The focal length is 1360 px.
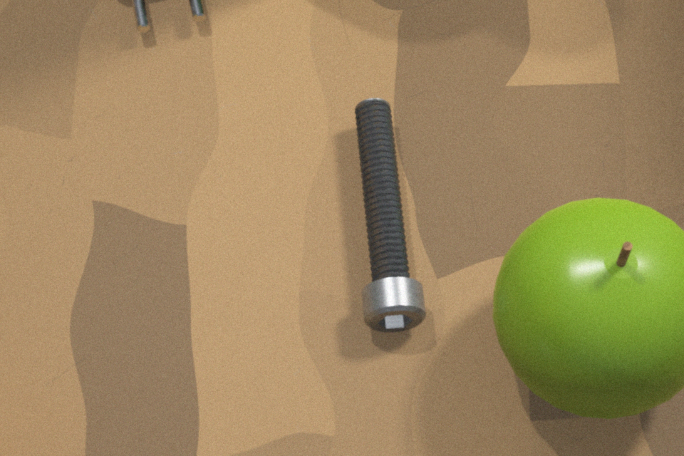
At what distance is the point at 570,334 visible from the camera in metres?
0.36

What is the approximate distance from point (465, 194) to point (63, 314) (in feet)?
0.43

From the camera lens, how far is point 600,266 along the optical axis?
36.0 centimetres

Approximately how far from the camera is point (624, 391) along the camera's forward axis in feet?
1.19

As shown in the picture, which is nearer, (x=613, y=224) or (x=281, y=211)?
(x=613, y=224)

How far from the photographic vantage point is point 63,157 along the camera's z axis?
44.3 centimetres

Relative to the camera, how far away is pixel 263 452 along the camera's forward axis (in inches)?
15.62

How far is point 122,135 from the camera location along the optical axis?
447 millimetres

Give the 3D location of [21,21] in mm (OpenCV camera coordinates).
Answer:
(-110, -71, 468)

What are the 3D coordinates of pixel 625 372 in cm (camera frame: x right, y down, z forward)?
(7.5, 3.8, 35.9)

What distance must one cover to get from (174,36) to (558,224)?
0.530 ft

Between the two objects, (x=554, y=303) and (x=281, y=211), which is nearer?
(x=554, y=303)

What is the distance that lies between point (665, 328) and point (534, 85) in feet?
0.41

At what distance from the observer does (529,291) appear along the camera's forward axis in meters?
0.37

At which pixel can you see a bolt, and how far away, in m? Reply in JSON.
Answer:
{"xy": [385, 225], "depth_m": 0.414}

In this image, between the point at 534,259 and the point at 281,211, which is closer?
the point at 534,259

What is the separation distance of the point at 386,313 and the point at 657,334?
0.08 metres

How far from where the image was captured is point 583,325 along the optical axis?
35.7 centimetres
